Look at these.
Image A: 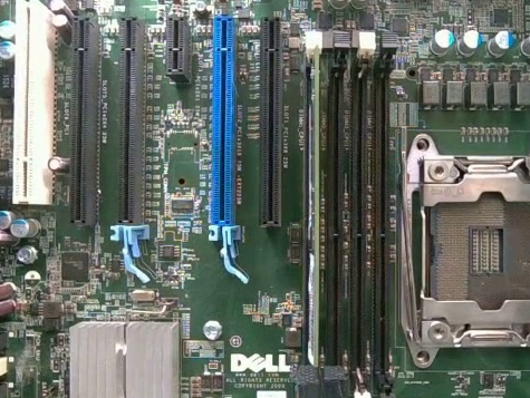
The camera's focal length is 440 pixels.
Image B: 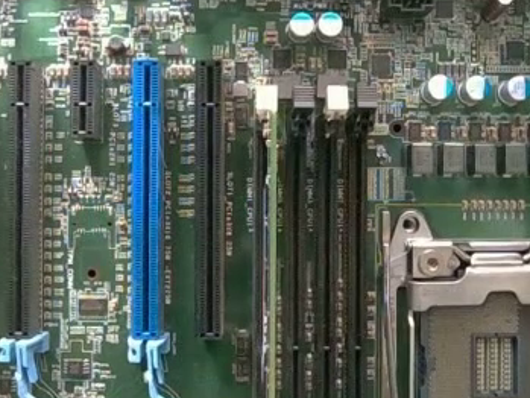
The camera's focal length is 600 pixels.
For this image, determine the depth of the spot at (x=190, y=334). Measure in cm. 20.2
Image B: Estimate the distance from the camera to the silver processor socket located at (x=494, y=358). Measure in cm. 20.5
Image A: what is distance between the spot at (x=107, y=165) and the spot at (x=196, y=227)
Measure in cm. 4.9
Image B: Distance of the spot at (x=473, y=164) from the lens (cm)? 20.4
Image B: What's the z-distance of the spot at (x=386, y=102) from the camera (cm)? 20.7
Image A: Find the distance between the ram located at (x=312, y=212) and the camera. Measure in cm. 19.0
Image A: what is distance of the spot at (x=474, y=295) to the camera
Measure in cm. 18.7
